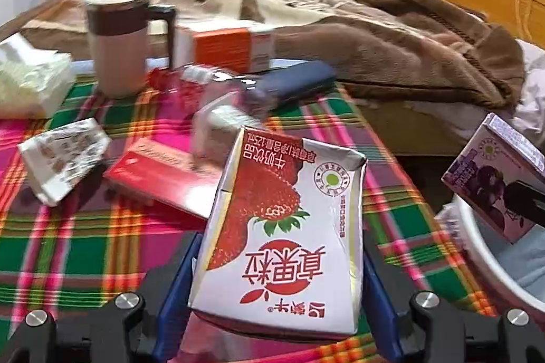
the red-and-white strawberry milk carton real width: 4.9cm.
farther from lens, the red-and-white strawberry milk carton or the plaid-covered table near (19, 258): The plaid-covered table.
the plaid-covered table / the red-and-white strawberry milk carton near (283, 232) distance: 23.4cm.
